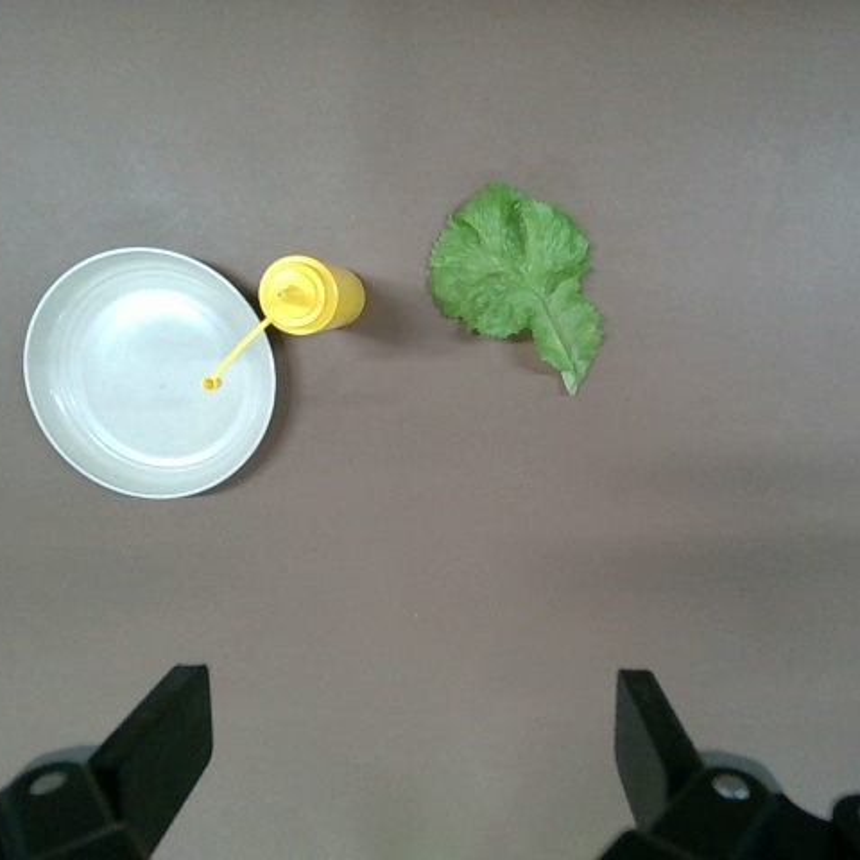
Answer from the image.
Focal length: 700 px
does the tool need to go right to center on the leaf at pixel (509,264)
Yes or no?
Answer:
yes
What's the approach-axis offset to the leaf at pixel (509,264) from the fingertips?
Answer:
39.8 centimeters
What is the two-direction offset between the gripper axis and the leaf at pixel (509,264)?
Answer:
4.9 centimeters right, 14.7 centimeters up
